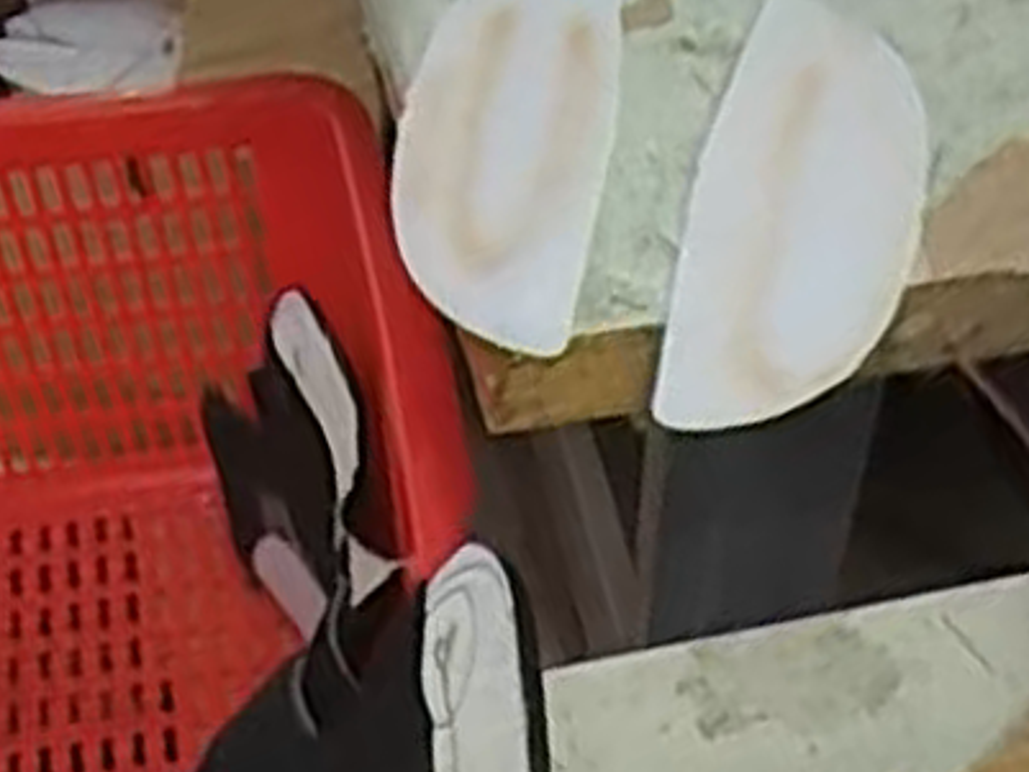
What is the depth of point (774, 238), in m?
0.580
